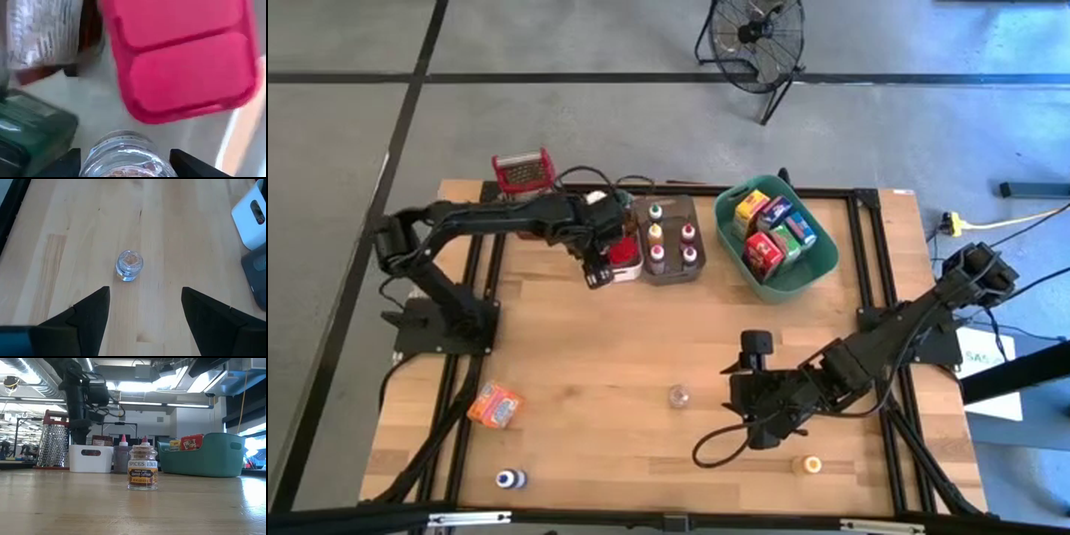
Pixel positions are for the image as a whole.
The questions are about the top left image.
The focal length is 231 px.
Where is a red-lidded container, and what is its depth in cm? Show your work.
Pixel: (179, 52)
Edge pixels: (115, 58), (255, 38)
Size in pixels = sqrt((255 - 115)^2 + (58 - 38)^2) = 141 px
Real size ≈ 4.9 cm
Distance = focal length * real size / size in pixels = 231 * 4.9 / 141 = 8.0 cm
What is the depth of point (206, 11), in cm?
7.7
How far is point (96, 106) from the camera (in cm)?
17.0
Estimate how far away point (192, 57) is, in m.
0.078
